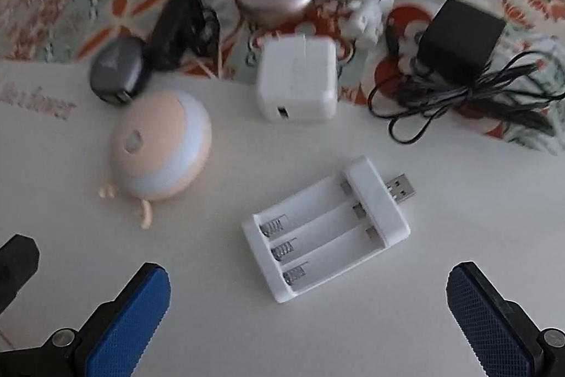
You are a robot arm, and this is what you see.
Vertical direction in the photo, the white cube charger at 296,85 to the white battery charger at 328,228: down.
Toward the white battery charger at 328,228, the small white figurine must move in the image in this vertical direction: down.
